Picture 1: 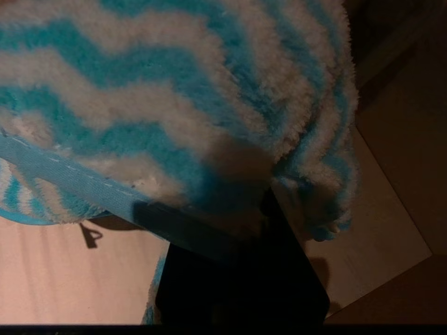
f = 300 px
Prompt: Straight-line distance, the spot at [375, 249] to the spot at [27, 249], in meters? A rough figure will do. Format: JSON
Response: {"answer_m": 0.34}

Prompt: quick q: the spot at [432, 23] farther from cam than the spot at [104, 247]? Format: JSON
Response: {"answer": false}

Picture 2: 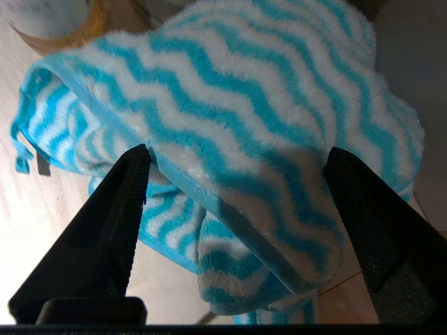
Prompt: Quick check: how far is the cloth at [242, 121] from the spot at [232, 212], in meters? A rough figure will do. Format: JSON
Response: {"answer_m": 0.04}

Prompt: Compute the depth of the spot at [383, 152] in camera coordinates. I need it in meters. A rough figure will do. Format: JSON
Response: {"answer_m": 0.15}

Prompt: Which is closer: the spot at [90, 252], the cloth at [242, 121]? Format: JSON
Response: {"answer": "spot at [90, 252]"}

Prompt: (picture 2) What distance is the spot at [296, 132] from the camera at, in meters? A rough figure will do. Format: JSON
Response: {"answer_m": 0.12}

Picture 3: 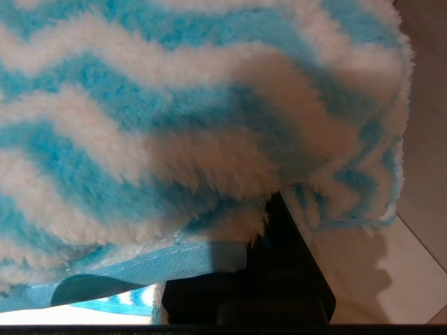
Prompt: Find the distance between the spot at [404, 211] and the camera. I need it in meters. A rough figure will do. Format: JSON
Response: {"answer_m": 0.22}

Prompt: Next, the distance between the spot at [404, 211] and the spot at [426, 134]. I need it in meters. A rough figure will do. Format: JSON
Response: {"answer_m": 0.08}

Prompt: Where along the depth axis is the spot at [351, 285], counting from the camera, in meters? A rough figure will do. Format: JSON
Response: {"answer_m": 0.23}

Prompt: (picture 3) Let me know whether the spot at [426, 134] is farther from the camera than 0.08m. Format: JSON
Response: {"answer": true}

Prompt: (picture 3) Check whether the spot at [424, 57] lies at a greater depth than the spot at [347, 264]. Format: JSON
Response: {"answer": false}

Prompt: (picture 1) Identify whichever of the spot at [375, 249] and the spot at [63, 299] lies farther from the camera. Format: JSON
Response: {"answer": "spot at [375, 249]"}

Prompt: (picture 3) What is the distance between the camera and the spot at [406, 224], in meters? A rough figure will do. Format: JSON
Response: {"answer_m": 0.23}

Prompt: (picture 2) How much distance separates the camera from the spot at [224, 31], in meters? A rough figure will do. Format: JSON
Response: {"answer_m": 0.14}

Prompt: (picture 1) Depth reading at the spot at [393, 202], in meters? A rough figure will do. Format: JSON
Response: {"answer_m": 0.33}

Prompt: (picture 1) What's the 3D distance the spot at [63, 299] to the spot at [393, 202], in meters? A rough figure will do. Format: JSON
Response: {"answer_m": 0.34}

